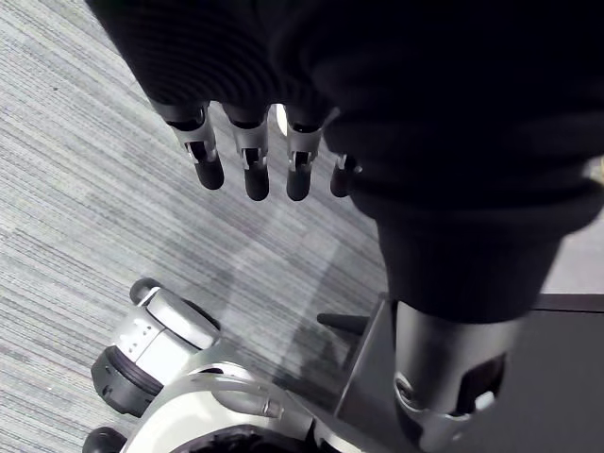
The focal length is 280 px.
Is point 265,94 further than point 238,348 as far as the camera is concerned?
No

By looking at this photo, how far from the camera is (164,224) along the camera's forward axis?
1.784ft

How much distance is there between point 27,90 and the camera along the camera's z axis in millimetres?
475

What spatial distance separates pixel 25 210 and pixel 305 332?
54.5 cm

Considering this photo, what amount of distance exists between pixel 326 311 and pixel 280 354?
132 mm

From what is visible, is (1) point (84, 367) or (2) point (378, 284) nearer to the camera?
(1) point (84, 367)

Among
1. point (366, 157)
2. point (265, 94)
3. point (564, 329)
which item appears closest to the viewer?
point (366, 157)

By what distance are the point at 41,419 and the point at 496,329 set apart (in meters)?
0.69

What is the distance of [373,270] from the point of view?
695 millimetres

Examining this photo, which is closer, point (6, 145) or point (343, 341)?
point (6, 145)

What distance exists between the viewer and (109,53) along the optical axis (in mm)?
525

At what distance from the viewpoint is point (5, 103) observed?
46.1 centimetres

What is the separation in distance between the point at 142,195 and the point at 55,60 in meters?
0.27

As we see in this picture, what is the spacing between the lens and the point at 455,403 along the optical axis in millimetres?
74

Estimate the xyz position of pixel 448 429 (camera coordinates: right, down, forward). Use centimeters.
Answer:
(4.6, 6.3, 9.2)

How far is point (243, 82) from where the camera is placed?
7.9cm

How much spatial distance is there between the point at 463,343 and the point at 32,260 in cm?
63.5

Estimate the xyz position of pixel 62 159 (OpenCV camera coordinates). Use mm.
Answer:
(-421, -130, 488)

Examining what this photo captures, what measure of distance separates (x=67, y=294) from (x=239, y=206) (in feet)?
1.09

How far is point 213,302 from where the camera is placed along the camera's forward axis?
22.20 inches

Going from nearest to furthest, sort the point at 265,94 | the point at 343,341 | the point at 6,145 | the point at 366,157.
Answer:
the point at 366,157
the point at 265,94
the point at 6,145
the point at 343,341

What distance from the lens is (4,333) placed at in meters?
0.45

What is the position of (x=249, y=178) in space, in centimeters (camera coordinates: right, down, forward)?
(-3.9, -3.7, 18.7)
